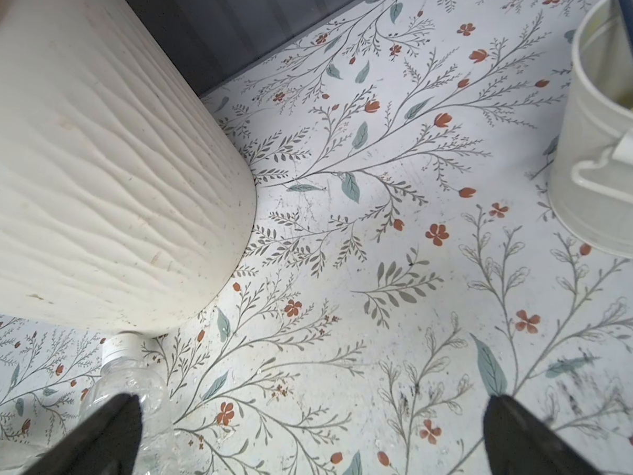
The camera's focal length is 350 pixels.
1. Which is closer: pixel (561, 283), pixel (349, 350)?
pixel (561, 283)
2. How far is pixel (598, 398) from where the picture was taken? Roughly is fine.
199 mm
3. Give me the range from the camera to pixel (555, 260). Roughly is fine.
233 mm
